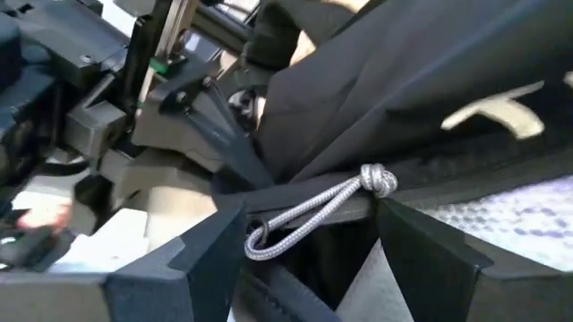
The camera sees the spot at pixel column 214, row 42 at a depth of 14.3 in.
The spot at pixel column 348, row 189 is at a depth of 4.6 in.
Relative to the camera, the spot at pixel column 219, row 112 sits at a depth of 6.2 in.
